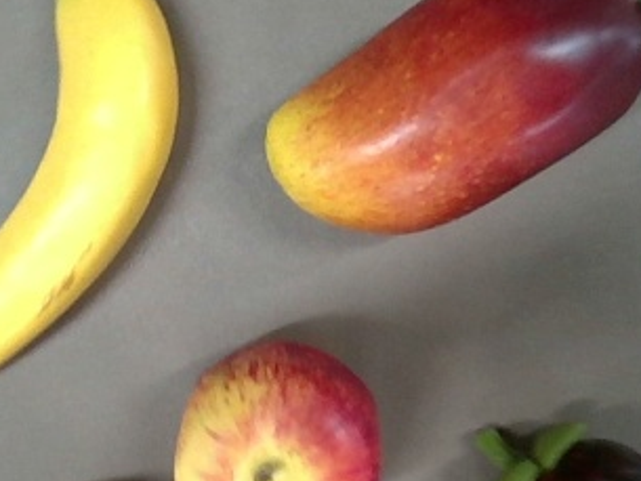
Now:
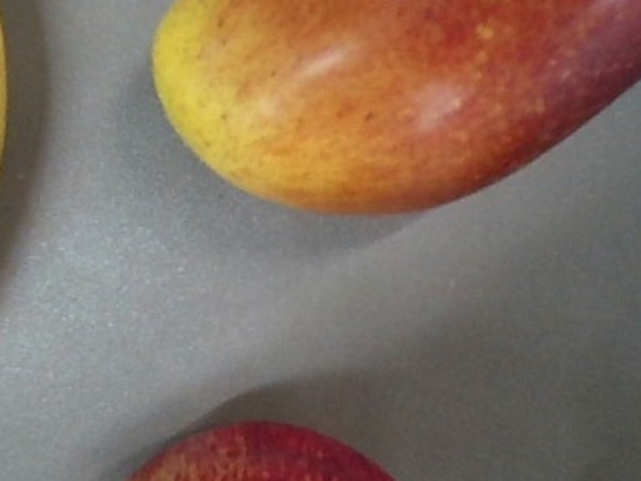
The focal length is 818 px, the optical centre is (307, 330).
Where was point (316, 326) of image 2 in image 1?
[331, 290]
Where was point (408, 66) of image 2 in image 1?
[398, 167]
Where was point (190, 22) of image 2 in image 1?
[291, 123]
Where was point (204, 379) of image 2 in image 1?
[261, 312]
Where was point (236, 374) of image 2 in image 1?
[280, 312]
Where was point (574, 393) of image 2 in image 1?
[477, 350]
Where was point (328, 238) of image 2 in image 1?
[346, 240]
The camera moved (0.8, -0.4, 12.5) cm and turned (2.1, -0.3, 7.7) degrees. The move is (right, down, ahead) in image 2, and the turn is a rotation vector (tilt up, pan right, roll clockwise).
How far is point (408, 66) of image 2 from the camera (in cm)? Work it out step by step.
Same point in image 1: (398, 167)
Lens distortion: small
With the camera's turn undone = (398, 167) rotated by (-2.1, 0.3, -7.7) degrees = (381, 187)
Disparity in y = 187 − 66 = 121 px
Pixels from centre = 187 − 330 = -143 px
Depth = (focal length × move down − pixels from centre × move ahead) / disparity = (818 × (-0.4) − (-143) × 12.5) / 121 = (-327.2 − (-1787.5)) / 121 = 1460.3 / 121 = 12.1 cm
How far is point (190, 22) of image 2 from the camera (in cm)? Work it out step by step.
Same point in image 1: (291, 123)
Lens distortion: small
With the camera's turn undone = (291, 123) rotated by (-2.1, 0.3, -7.7) degrees = (270, 158)
Disparity in y = 158 − 22 = 136 px
Pixels from centre = 158 − 330 = -172 px
Depth = (focal length × move down − pixels from centre × move ahead) / disparity = (818 × (-0.4) − (-172) × 12.5) / 136 = (-327.2 − (-2150)) / 136 = 1822.8 / 136 = 13.4 cm
